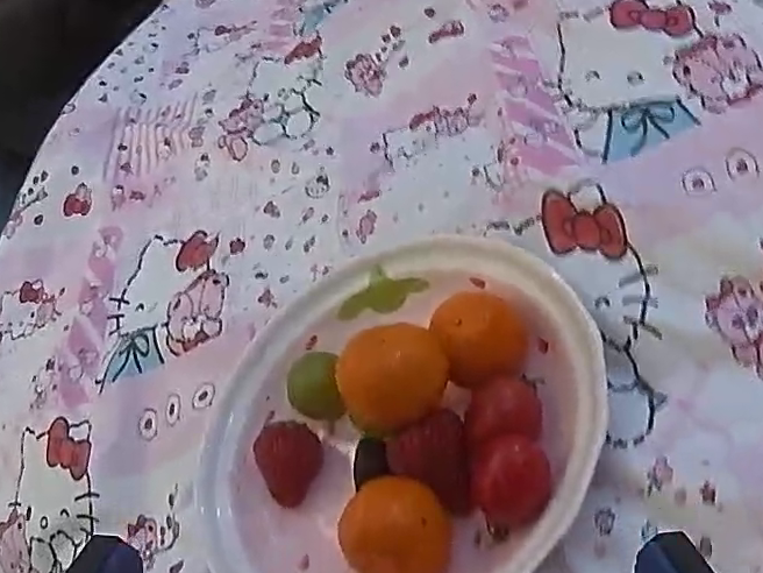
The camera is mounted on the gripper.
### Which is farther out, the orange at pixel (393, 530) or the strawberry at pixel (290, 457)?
The strawberry.

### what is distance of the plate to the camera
31.2 cm.

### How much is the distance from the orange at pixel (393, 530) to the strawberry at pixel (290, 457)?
8.2 cm.

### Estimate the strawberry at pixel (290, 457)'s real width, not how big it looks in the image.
3.3 cm.

